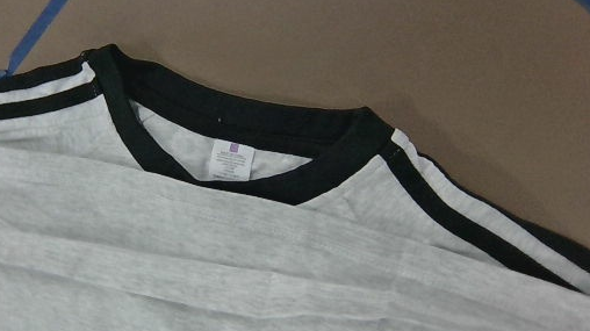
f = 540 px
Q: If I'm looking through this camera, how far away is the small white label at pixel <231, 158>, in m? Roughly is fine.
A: 0.32 meters
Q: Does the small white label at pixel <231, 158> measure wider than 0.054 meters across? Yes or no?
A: No
